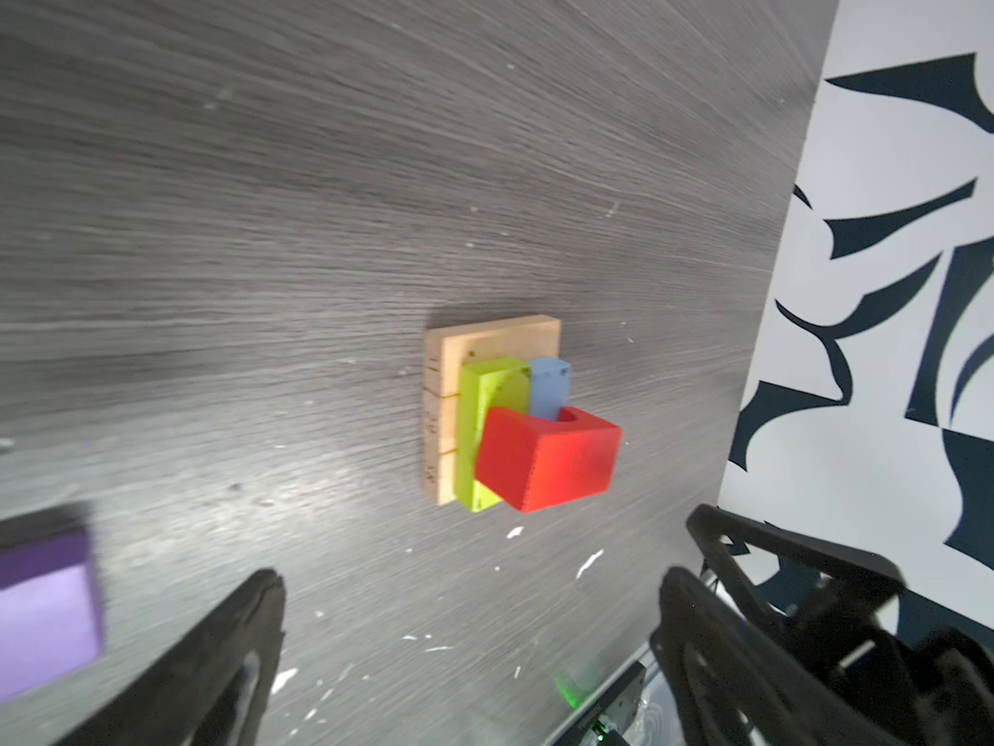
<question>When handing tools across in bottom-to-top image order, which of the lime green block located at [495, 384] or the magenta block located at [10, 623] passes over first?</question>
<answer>the magenta block</answer>
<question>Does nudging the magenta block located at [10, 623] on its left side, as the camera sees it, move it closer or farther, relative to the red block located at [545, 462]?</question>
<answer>closer</answer>
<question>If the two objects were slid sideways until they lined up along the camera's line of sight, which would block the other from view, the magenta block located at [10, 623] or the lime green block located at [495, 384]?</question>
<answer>the magenta block</answer>
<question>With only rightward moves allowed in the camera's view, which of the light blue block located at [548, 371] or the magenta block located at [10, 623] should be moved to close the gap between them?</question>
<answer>the magenta block</answer>
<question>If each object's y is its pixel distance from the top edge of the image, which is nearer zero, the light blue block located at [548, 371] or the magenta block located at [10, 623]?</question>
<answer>the light blue block</answer>
